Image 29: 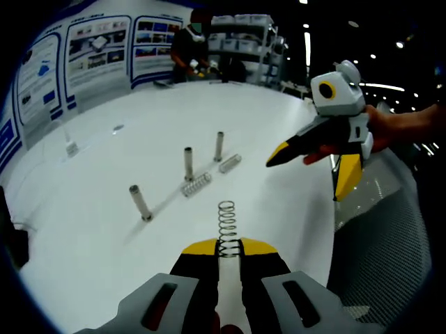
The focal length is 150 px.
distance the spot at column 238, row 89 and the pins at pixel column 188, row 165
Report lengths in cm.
105.3
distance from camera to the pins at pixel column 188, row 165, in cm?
21.5
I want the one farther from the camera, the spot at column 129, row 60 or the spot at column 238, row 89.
spot at column 129, row 60
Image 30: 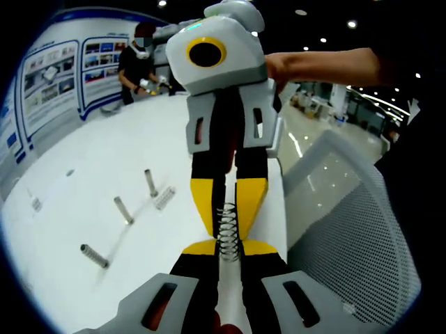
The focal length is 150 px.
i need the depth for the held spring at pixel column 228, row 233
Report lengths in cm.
10.7
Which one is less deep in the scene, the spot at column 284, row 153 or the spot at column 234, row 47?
spot at column 234, row 47
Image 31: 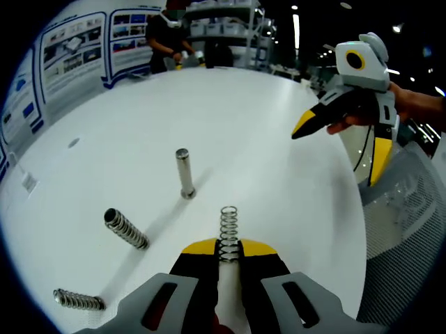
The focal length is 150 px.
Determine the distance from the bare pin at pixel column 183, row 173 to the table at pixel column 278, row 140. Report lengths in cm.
19.5
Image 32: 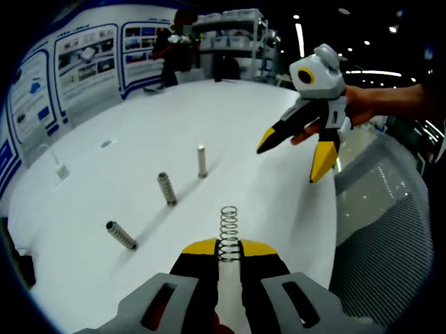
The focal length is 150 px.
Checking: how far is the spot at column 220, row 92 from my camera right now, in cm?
84.2
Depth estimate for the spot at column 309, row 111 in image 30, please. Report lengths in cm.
437.5
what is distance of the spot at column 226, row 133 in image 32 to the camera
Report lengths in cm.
38.5
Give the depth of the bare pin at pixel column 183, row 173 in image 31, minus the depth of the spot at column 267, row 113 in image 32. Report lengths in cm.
-42.2
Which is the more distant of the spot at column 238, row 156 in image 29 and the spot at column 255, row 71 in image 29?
spot at column 255, row 71 in image 29
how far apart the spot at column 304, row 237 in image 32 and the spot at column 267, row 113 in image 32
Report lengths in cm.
50.7
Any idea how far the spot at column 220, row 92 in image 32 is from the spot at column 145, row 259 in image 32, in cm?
93.0
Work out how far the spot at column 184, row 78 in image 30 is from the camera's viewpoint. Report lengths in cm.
9.9
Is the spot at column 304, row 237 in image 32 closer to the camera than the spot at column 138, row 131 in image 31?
Yes
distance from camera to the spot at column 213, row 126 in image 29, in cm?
40.8
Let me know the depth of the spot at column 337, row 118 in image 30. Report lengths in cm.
444.6
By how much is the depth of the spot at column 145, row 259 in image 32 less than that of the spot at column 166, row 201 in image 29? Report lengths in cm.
5.8
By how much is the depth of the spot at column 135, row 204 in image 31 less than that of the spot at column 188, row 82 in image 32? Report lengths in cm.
114.2
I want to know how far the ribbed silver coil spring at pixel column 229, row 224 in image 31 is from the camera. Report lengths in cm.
13.5
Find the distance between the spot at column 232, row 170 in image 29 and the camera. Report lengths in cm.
26.8
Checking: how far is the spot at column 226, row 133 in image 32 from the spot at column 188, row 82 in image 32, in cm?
126.4
